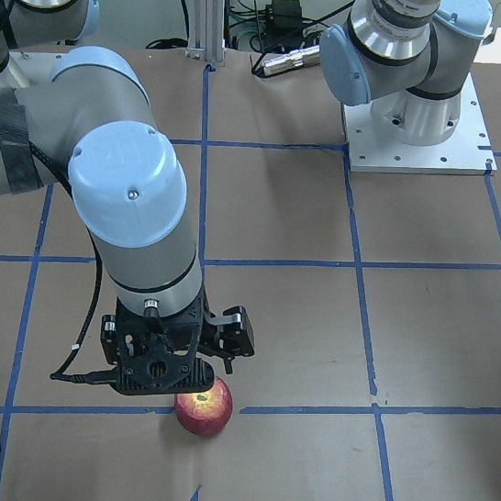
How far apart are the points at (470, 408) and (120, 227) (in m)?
0.615
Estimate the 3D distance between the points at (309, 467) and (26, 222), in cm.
56.9
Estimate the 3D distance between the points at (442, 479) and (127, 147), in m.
0.608
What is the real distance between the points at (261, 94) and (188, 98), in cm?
13.0
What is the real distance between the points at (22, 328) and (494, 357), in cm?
67.1
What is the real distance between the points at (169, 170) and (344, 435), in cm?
51.8
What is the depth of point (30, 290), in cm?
93.7
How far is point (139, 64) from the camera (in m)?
1.171
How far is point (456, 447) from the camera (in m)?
0.843
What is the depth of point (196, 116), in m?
1.113
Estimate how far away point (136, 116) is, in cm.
48.5
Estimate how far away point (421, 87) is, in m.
1.013
